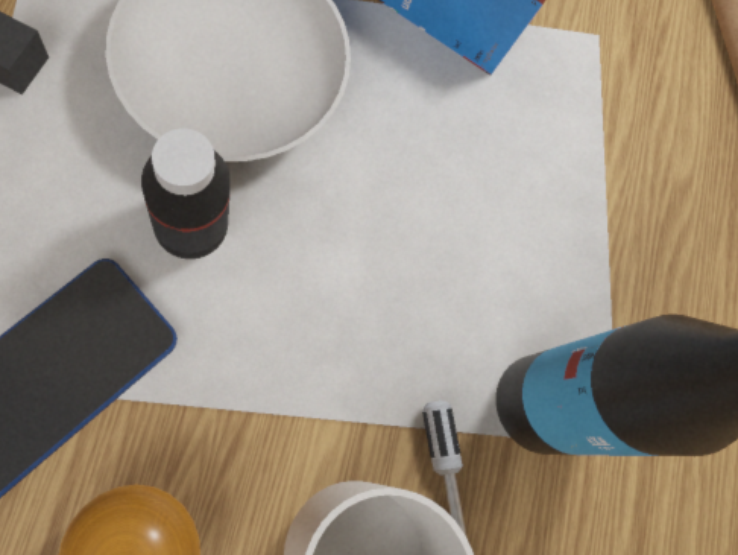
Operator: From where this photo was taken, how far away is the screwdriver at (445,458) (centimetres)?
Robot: about 41.5 cm
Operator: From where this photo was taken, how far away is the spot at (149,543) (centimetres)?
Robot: about 33.1 cm
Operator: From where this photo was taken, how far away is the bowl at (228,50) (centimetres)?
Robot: about 46.0 cm
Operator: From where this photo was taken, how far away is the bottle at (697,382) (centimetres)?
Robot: about 28.5 cm
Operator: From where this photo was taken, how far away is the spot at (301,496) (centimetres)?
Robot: about 41.0 cm
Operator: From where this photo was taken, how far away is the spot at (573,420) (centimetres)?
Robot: about 35.9 cm
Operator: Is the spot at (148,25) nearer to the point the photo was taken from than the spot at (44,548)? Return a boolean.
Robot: false
